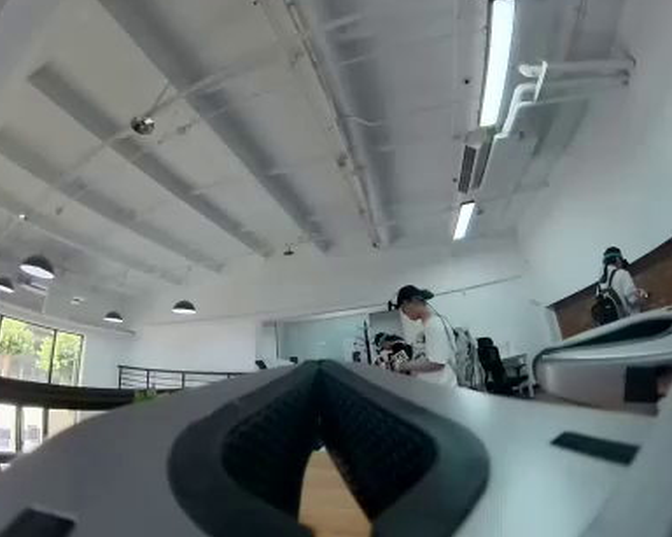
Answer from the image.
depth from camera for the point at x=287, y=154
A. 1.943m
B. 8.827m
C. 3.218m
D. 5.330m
C
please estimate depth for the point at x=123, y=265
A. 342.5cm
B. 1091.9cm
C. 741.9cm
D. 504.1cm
D
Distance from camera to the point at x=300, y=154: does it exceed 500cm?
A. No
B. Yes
A
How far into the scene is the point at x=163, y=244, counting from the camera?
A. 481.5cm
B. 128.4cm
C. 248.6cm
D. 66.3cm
A
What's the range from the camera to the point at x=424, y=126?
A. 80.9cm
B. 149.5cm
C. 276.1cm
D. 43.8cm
C
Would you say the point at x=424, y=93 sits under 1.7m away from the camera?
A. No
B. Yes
A
